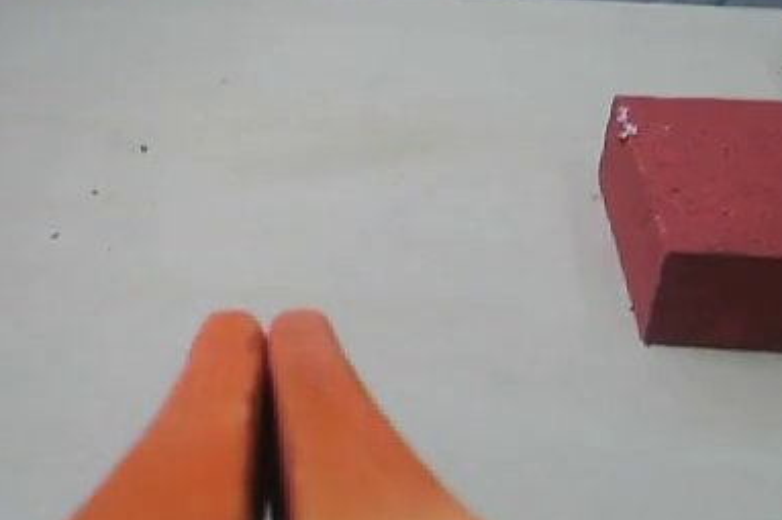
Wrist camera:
<question>What forward distance along the approach axis separates the fingertips from the red brick seen at (758, 215)?</question>
<answer>25.7 centimeters</answer>
<question>Does the red brick seen at (758, 215) appear on the left or right relative to the tool tip?</question>
<answer>right</answer>
